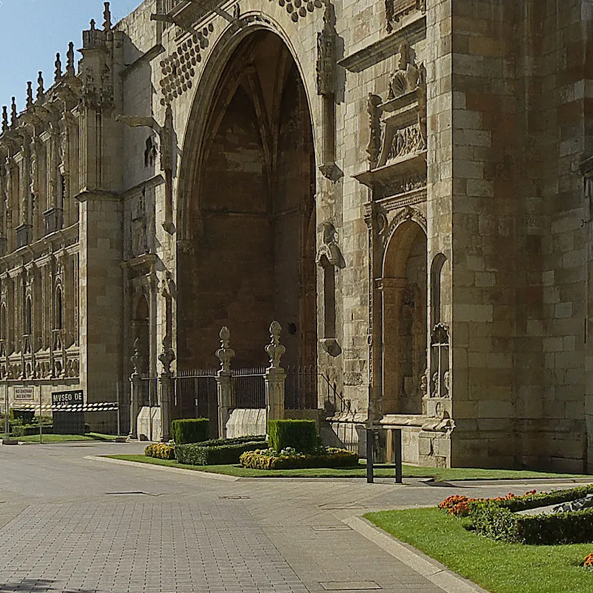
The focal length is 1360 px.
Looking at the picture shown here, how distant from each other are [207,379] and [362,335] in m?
13.6

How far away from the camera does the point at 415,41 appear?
2738 cm

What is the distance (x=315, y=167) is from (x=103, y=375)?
19.0 metres

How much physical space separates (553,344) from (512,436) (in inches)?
74.6

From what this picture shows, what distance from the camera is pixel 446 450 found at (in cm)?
2508

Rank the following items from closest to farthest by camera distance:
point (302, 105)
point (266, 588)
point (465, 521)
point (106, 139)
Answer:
point (266, 588) < point (465, 521) < point (302, 105) < point (106, 139)

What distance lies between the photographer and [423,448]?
25.9 meters

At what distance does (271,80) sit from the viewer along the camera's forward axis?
1712 inches

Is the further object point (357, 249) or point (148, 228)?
point (148, 228)

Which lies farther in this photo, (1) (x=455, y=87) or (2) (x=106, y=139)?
(2) (x=106, y=139)

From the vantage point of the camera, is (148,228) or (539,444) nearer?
(539,444)

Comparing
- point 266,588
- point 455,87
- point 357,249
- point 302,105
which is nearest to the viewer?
point 266,588

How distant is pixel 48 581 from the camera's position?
39.6 ft

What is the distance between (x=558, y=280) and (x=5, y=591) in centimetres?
1522

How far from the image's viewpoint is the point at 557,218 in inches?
971

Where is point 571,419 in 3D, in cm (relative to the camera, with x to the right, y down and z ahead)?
(481, 212, 2420)

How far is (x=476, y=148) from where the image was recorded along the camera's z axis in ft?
82.7

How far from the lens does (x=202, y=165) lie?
1730 inches

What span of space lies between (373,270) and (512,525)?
1639 cm

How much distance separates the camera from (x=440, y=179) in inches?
1003

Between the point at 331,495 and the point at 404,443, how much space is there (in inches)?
307

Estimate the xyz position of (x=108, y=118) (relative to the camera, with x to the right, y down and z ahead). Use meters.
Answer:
(-7.33, -6.91, 52.47)

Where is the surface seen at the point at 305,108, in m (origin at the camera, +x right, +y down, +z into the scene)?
(0.31, -6.14, 44.14)
